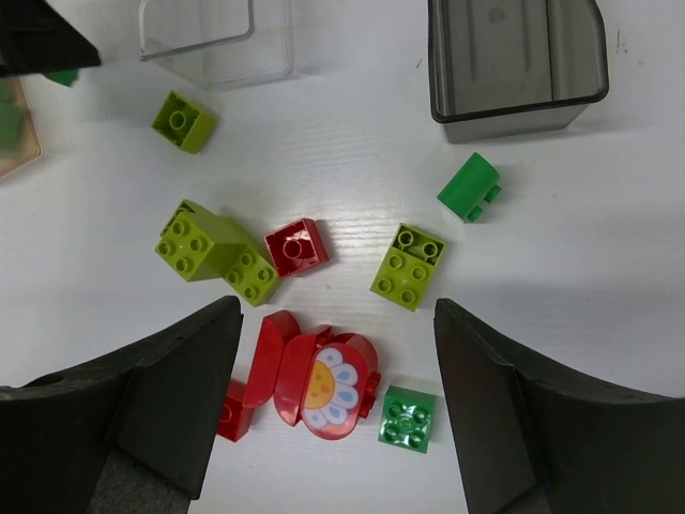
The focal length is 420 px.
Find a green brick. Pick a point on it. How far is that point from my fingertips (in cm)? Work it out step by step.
Where the fingertips would meet: at (335, 308), depth ~ 14.9 cm
Green brick: at (408, 409), depth ~ 26.3 cm
Ahead = object depth - fingertip depth = 26.3 - 14.9 = 11.4 cm
Right of the fingertips ~ 4.1 cm
Down from the fingertips ~ 7.9 cm
Total distance = sqrt(ahead**2 + right**2 + down**2) = sqrt(11.4**2 + 4.1**2 + 7.9**2) = 14.5 cm
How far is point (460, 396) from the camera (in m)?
0.114
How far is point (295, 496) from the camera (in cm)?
30.5
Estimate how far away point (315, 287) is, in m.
0.296
